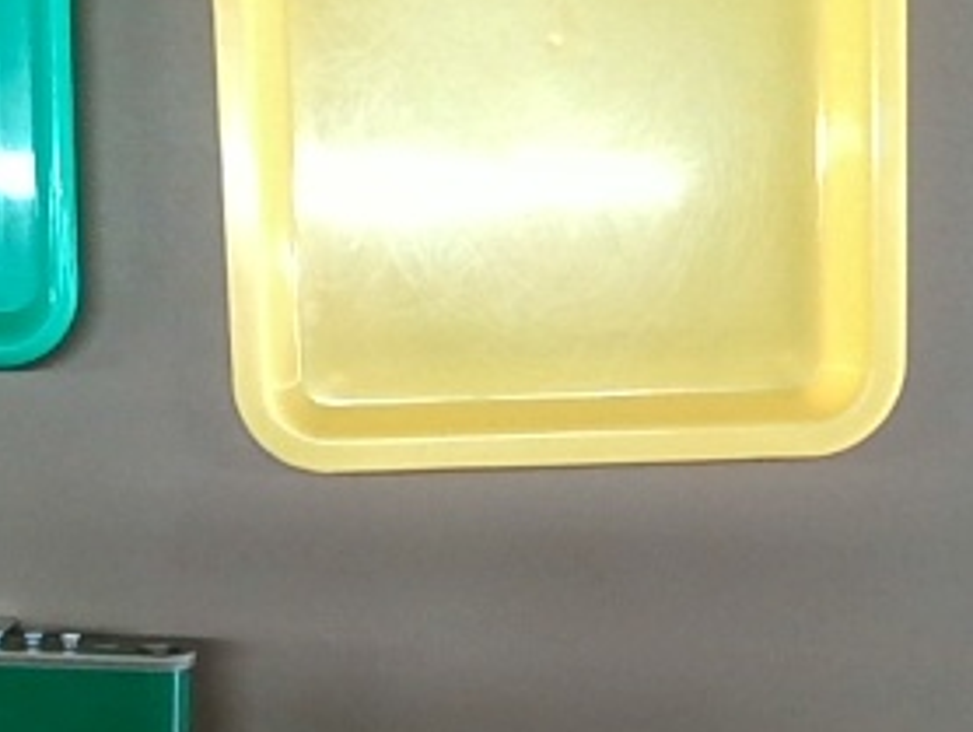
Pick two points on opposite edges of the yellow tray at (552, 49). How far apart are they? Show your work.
Actual size: about 26.2 cm
Endpoints: (218, 49), (901, 49)
Size in the image = 901 - 218 = 683 px
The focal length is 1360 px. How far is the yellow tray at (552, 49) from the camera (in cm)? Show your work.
Distance from the camera = focal length * actual size / size in the image = 1360 * 26.2 / 683 = 52.2 cm
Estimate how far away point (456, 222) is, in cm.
54.9
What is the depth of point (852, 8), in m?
0.529
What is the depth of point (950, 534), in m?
0.564
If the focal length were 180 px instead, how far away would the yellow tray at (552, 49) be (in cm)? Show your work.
Distance from the camera = focal length * actual size / size in the image = 180 * 26.2 / 683 = 6.9 cm
